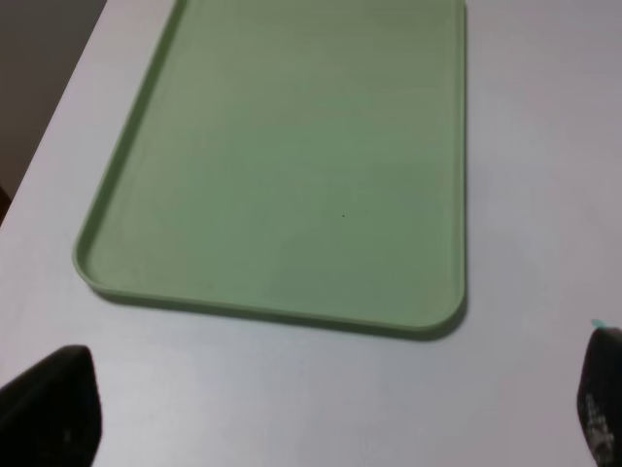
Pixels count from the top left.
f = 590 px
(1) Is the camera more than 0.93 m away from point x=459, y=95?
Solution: No
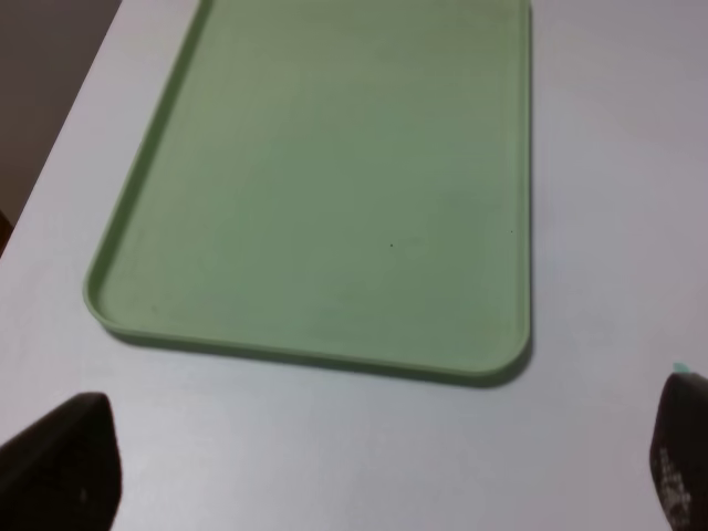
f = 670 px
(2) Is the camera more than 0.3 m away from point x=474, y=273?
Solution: Yes
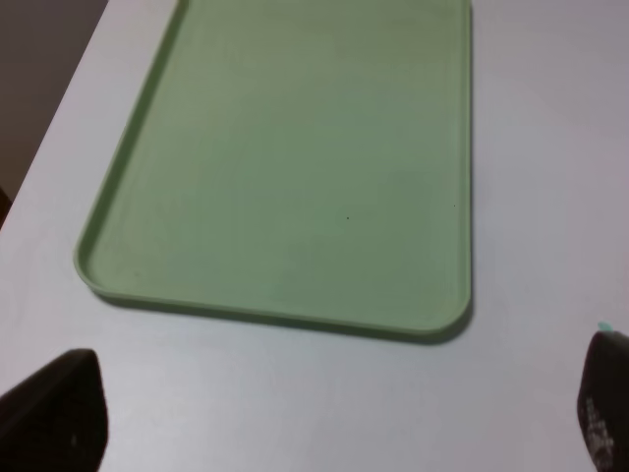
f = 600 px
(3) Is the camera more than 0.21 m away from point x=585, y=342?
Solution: Yes
